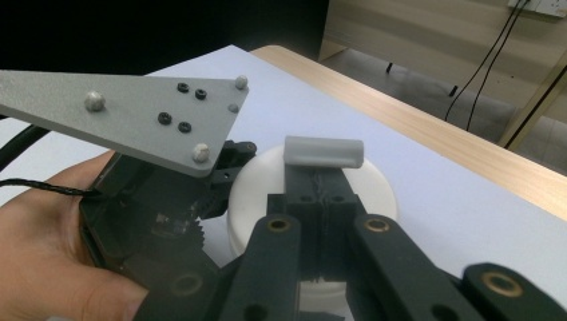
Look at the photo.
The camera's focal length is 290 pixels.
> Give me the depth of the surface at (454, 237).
around 25 centimeters
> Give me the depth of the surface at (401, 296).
around 5 centimeters
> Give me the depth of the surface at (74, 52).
around 60 centimeters
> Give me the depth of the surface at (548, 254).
around 24 centimeters
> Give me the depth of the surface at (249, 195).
around 13 centimeters
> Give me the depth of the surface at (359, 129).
around 35 centimeters
